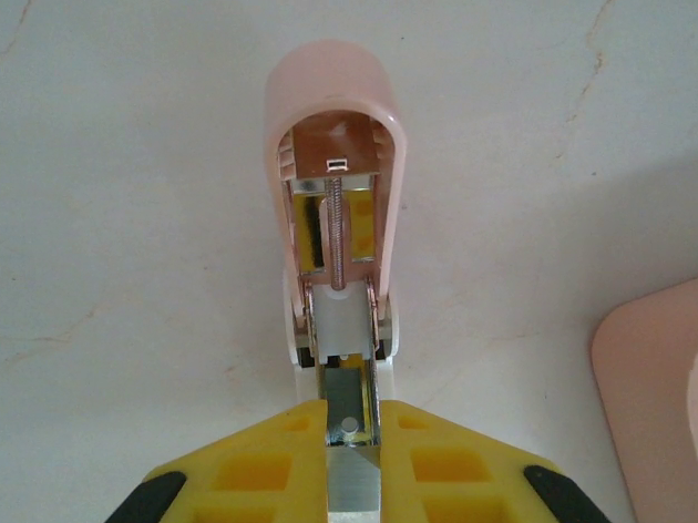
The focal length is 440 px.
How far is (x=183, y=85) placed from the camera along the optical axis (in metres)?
0.124

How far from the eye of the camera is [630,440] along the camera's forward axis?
12.0 centimetres

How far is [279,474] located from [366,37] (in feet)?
0.382

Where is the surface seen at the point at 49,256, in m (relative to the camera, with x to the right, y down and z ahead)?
(-0.085, -0.001, 0.122)

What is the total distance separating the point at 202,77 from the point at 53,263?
68mm

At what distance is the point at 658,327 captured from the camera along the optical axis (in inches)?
4.14

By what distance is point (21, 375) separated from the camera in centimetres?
12.2

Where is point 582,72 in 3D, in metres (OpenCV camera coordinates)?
(0.071, -0.058, 0.132)

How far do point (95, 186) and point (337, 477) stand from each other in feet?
0.334

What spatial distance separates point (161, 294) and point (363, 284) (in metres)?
0.063

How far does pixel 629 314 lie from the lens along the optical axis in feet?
0.398

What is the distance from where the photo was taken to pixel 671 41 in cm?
13.3

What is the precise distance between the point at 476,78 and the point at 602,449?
0.120 metres

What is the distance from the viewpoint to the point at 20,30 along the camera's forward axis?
0.121 metres

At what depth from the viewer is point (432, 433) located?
0.247 feet

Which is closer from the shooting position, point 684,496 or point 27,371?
point 684,496

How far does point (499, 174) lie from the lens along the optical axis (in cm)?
13.0

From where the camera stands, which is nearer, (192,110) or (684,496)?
(684,496)

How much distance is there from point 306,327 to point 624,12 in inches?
5.31

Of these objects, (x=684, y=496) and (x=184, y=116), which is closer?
(x=684, y=496)

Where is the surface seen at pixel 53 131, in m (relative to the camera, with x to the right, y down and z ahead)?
(-0.084, -0.037, 0.122)
